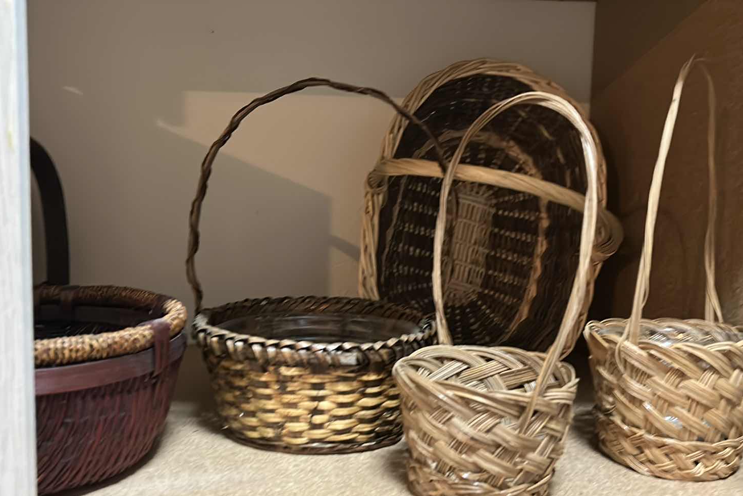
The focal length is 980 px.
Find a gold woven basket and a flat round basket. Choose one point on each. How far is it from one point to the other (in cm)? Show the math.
Gold woven basket: at (675, 363), depth ≈ 80.7 cm
Flat round basket: at (304, 349), depth ≈ 84.3 cm
Offset across the image ≈ 30.7 cm
Depth offset = 84.3 - 80.7 = 3.6 cm
Total distance = sqrt(offset across the image^2 + depth offset^2) = sqrt(30.7^2 + 3.6^2) = 30.9 cm
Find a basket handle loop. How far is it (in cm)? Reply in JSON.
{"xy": [584, 227], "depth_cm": 73.6}
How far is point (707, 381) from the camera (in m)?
0.81
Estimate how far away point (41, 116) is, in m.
1.19
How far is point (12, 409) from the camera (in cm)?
67.5
